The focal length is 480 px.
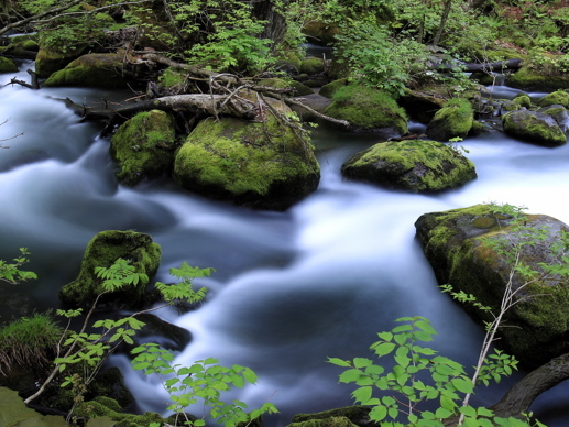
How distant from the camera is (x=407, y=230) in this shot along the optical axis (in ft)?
21.8

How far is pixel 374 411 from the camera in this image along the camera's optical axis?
6.28 ft

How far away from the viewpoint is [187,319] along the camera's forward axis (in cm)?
546

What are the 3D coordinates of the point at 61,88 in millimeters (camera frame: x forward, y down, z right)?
(10484, -2716, -4706)

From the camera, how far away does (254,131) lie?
7124mm

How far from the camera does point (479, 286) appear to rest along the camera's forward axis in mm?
4917

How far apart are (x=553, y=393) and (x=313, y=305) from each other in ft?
8.66

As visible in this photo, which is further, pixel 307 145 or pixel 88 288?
pixel 307 145

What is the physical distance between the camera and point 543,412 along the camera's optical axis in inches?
164

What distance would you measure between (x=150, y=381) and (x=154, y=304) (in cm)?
86

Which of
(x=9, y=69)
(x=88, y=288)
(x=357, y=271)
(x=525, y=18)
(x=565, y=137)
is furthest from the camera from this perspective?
(x=525, y=18)

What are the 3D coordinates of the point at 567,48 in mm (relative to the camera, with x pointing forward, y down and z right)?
(13033, -4834, 8349)

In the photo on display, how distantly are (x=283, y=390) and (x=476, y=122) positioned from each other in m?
6.75

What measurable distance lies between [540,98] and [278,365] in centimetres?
938

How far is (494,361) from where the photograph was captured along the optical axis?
4123 millimetres

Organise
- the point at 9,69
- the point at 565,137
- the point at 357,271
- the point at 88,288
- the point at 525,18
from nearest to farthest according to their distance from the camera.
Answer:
the point at 88,288 < the point at 357,271 < the point at 565,137 < the point at 9,69 < the point at 525,18

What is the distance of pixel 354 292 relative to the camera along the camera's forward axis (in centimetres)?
604

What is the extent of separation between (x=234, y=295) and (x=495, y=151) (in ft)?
18.4

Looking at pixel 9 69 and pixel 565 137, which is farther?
pixel 9 69

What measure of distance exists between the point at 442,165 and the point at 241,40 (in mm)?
3814

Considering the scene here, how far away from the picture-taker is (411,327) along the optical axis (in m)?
2.64

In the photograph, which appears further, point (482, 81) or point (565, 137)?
point (482, 81)

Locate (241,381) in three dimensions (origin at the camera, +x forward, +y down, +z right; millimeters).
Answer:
(3053, 965, -234)
